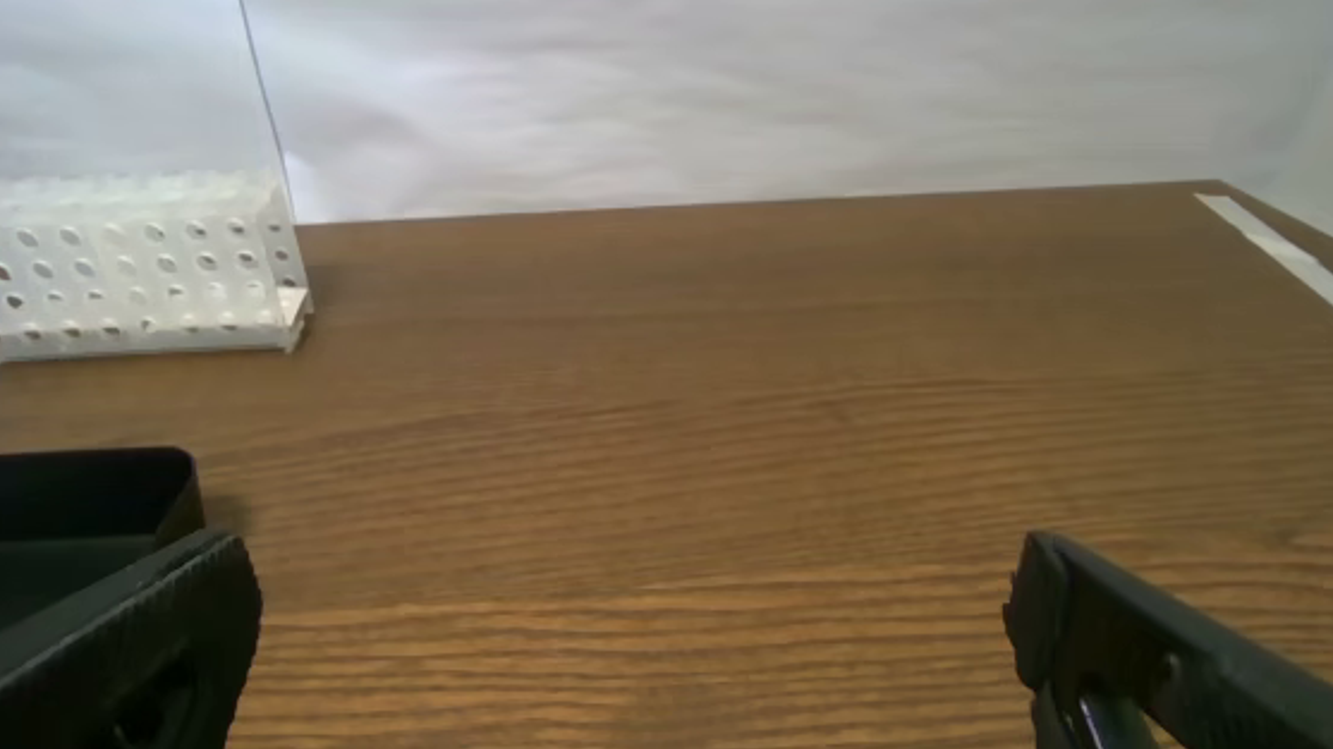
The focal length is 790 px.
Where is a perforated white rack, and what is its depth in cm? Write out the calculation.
Location: (89, 264)
Opposite edges: (106, 178), (116, 352)
Apparent size = sqrt((116 - 106)**2 + (352 - 178)**2) = 174 px
Real size ~ 10.1 cm
Distance from the camera = focal length * real size / apparent size = 790 * 10.1 / 174 = 45.9 cm
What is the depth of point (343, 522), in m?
0.346
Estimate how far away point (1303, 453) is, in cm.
37.5
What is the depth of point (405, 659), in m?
0.288
